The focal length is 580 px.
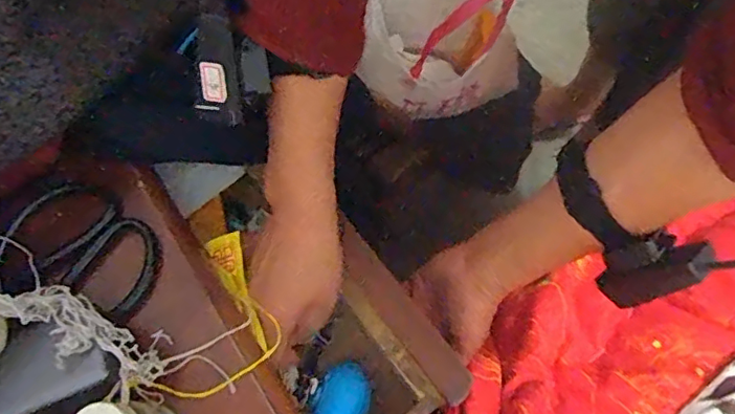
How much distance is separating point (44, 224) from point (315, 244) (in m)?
0.192

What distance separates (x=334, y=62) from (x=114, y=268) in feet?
0.689

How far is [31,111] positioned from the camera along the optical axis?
0.379 metres

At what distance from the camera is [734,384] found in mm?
439

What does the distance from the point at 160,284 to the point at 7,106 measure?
152 mm

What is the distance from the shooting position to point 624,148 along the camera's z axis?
0.368m

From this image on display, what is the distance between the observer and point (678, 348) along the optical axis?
491 mm

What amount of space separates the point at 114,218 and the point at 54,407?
5.48 inches

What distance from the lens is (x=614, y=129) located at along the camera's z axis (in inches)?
15.01

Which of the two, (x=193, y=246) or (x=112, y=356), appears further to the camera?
(x=193, y=246)

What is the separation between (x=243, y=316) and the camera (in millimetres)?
402

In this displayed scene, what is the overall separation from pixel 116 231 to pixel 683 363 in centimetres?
45.8

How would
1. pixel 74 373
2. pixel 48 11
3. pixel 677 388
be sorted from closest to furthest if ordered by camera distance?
pixel 74 373
pixel 48 11
pixel 677 388

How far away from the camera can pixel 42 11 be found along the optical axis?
384 mm

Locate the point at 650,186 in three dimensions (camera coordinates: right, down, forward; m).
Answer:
(0.172, -0.013, 0.356)

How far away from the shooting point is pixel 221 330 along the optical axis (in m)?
0.396

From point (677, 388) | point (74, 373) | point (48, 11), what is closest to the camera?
point (74, 373)

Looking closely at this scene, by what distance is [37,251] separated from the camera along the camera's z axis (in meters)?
0.404

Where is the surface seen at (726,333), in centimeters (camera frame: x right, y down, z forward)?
(30.1, 10.6, 49.3)

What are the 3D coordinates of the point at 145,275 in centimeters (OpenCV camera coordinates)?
(-15.7, 4.8, 40.9)

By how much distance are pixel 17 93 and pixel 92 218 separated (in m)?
0.096

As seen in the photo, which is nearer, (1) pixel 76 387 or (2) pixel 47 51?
(1) pixel 76 387

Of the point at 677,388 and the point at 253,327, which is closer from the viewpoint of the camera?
the point at 253,327
